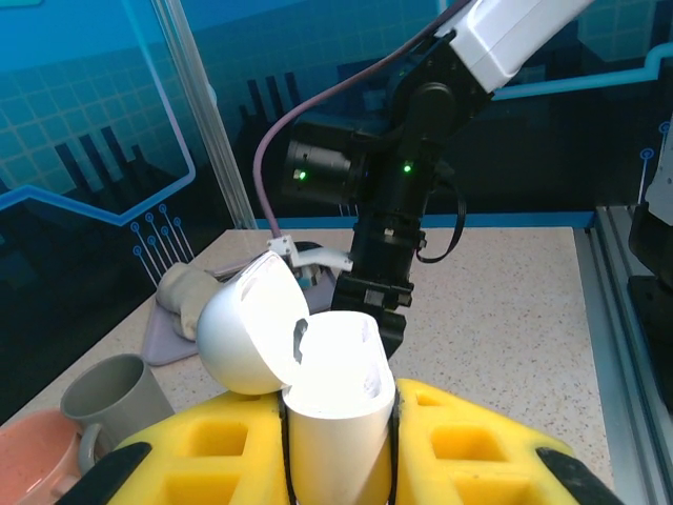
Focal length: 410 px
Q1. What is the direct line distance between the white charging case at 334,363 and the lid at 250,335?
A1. 20 mm.

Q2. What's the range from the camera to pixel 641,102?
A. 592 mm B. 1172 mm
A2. A

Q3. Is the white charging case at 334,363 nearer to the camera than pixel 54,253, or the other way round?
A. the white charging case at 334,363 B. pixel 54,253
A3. A

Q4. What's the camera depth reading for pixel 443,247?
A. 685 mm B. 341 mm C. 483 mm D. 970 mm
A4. A

